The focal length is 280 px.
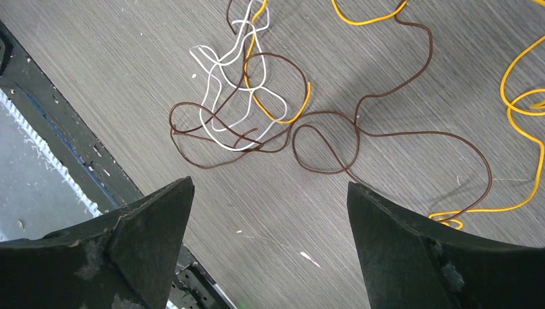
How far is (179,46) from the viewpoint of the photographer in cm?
29.2

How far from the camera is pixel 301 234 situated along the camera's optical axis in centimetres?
30.3

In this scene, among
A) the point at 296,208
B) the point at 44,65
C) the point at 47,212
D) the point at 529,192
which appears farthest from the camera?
the point at 47,212

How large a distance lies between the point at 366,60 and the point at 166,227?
19.4cm

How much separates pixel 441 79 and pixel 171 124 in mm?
272

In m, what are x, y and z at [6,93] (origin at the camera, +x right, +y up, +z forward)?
(-0.430, 0.100, 0.442)

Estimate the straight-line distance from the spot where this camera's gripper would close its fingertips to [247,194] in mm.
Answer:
170

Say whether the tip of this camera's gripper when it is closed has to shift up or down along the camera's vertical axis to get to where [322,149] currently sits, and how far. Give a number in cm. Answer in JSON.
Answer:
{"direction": "up", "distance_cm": 2.3}

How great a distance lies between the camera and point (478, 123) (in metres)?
0.21

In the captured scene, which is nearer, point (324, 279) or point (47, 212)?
point (324, 279)

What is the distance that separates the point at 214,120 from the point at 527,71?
0.869 ft

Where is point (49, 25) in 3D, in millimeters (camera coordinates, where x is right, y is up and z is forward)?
(-296, 171, 363)

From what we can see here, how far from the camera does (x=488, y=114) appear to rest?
8.01 inches

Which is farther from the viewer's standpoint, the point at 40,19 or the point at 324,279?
the point at 40,19

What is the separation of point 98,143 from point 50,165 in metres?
0.14

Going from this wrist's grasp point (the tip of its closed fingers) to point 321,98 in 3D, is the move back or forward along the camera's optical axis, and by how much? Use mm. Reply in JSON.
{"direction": "forward", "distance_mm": 100}

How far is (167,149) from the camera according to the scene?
344 mm

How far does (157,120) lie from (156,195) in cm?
24.5

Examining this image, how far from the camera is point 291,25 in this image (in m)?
0.24

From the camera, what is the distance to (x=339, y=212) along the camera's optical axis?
0.908 feet

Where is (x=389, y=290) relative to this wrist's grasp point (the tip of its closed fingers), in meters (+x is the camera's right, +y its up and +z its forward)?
(0.043, -0.030, -0.054)

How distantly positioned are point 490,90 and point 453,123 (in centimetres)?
3.2

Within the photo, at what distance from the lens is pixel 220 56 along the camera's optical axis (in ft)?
0.91

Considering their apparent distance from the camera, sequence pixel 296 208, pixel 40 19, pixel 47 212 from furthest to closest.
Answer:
pixel 47 212 > pixel 40 19 > pixel 296 208

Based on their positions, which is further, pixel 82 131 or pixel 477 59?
pixel 82 131

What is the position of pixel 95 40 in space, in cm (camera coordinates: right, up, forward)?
(-21.9, 14.1, 33.8)

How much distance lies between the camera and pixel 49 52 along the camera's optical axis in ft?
1.24
